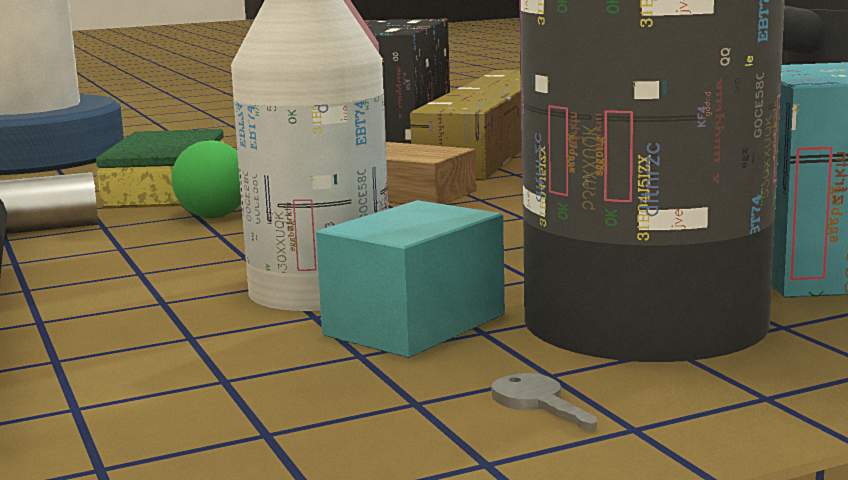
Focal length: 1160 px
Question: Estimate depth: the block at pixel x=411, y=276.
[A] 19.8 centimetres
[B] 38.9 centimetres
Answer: B

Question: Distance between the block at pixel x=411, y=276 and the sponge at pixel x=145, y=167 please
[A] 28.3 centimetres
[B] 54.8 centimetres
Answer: A

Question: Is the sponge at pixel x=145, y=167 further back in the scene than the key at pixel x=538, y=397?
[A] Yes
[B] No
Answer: A

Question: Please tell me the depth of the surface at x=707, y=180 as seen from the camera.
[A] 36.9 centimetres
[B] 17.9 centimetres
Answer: A

